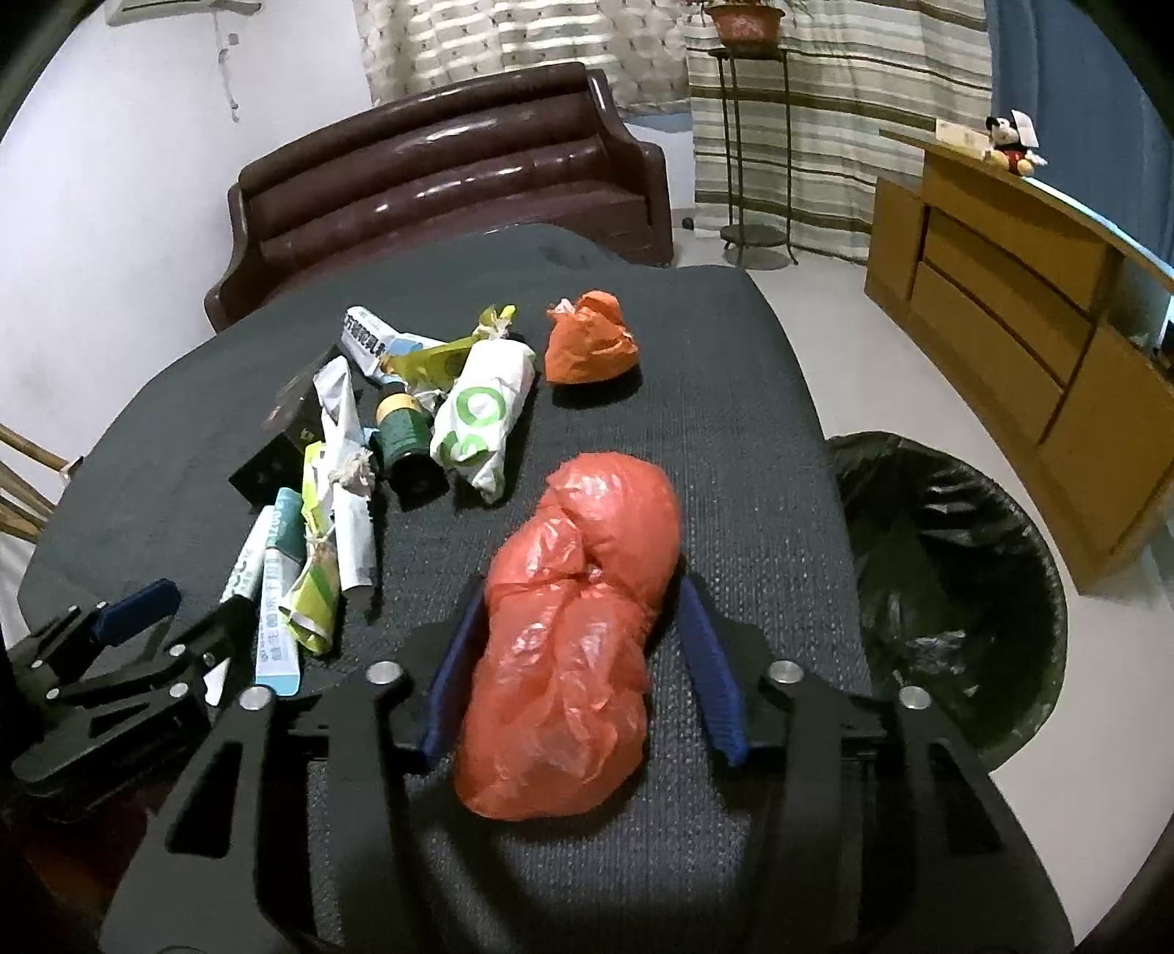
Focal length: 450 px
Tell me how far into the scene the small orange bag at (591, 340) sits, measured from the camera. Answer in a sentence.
The depth of the small orange bag at (591, 340) is 183mm.

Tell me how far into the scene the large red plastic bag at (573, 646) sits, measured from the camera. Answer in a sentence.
The depth of the large red plastic bag at (573, 646) is 86mm.

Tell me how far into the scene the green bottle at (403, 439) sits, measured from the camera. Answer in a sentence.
The depth of the green bottle at (403, 439) is 169mm.

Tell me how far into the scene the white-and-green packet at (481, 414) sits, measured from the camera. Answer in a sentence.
The depth of the white-and-green packet at (481, 414) is 167mm.

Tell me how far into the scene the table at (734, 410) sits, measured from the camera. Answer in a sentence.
The depth of the table at (734, 410) is 182mm.

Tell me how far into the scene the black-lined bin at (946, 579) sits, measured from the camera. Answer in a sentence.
The depth of the black-lined bin at (946, 579) is 270mm.

